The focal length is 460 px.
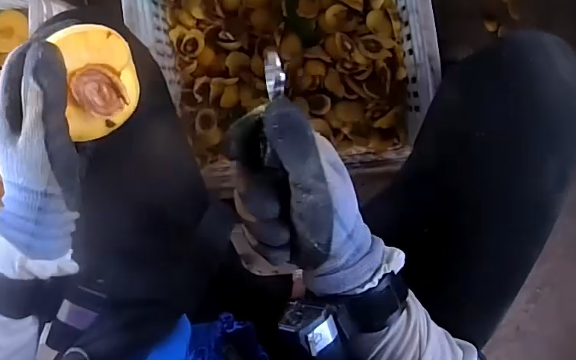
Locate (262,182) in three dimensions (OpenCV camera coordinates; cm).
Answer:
(-1.6, 0.1, 28.9)

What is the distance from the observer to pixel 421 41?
0.49 metres

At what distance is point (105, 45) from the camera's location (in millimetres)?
255

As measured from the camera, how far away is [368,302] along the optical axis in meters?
0.31

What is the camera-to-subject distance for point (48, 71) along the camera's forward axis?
227 mm

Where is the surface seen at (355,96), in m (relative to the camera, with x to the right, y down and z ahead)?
(0.094, -0.107, 0.607)

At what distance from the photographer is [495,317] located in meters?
0.37

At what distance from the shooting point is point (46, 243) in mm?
264

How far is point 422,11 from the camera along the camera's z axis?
471 millimetres

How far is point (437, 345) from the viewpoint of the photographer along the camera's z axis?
33.0 centimetres

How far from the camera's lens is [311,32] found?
58.3 cm
